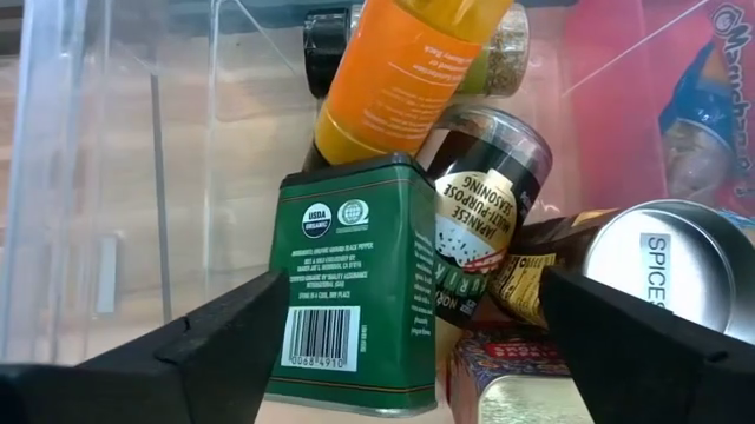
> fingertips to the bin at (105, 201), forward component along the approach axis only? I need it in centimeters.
9.4 cm or so.
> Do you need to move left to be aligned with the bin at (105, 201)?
Yes
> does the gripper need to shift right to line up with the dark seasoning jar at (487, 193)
Yes
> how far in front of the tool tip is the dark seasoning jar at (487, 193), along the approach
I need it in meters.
The dark seasoning jar at (487, 193) is 0.043 m ahead.
